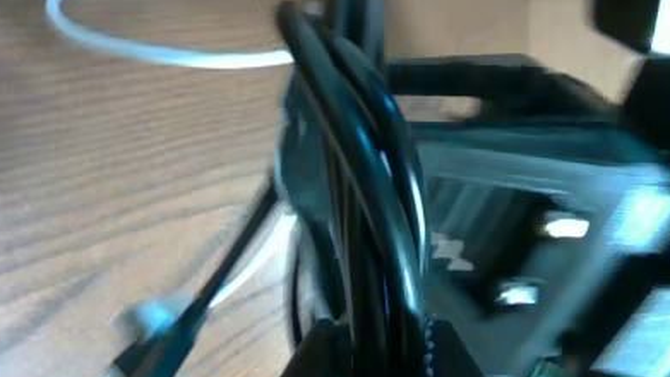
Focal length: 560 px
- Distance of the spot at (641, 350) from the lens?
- 4.9 in or so.
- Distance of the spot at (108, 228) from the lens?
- 10.7 in or so.
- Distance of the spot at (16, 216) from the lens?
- 9.2 in or so.
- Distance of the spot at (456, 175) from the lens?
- 4.5 in or so.
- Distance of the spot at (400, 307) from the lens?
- 3.1 in or so.
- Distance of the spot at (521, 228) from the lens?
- 4.7 in or so.
